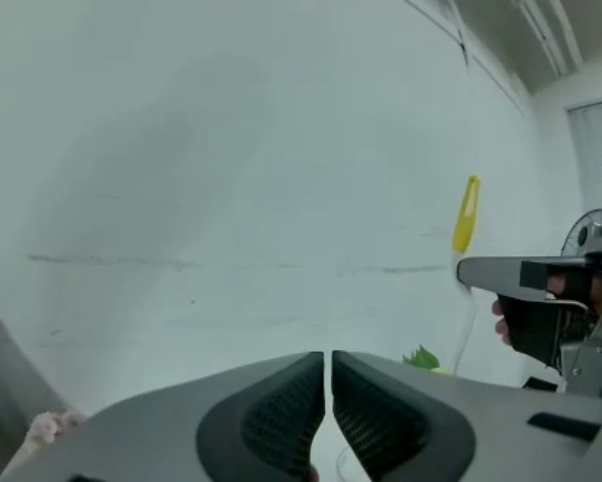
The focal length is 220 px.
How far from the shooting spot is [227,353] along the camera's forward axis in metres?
0.398

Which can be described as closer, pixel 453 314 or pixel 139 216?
pixel 139 216

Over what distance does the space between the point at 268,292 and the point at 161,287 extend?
0.196m

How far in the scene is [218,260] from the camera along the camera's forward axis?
397mm

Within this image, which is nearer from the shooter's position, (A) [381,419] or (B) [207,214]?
(A) [381,419]

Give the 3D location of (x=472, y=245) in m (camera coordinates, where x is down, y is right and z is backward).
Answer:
(0.015, 0.643, -0.689)

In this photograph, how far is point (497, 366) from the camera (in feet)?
2.789

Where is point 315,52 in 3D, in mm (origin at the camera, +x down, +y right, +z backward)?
(-479, 24, -462)

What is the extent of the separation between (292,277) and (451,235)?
0.562 meters

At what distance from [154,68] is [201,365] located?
1.926ft

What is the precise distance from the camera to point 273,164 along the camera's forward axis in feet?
1.412

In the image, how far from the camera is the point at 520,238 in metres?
0.918

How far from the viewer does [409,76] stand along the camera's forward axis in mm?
581

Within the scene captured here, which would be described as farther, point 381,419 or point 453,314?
point 453,314

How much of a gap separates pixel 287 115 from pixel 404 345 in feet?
2.204

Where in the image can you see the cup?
(352, 468)

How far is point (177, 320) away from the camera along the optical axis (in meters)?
0.369

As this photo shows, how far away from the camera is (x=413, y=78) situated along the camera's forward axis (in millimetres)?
589
